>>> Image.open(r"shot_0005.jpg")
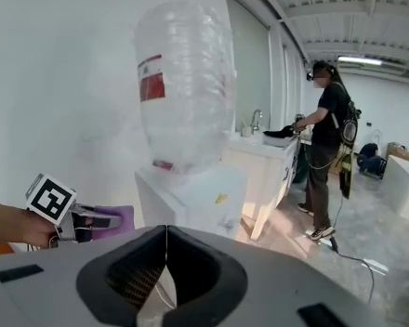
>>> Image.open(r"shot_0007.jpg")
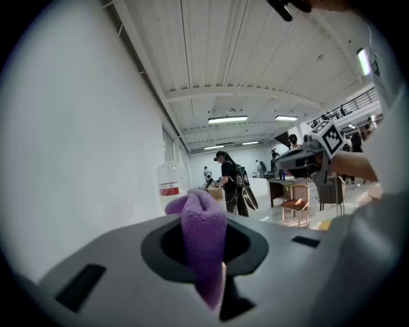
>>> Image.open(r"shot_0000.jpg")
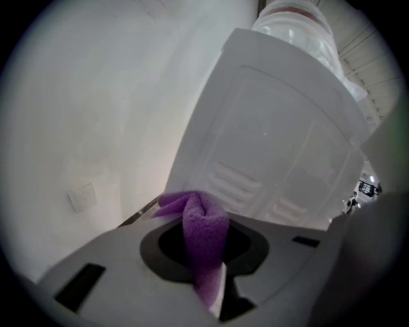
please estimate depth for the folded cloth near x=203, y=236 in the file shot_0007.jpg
60 mm
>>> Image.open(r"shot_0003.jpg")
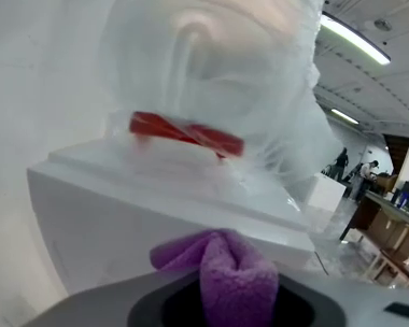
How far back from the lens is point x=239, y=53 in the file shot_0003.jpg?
118 mm
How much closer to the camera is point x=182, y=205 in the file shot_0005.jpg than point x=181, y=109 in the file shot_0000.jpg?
183 mm
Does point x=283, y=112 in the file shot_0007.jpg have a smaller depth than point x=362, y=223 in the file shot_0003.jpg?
No
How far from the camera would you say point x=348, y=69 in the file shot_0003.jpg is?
2251 mm
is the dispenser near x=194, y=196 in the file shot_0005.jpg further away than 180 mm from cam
Yes
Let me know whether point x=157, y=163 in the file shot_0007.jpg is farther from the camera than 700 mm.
Yes
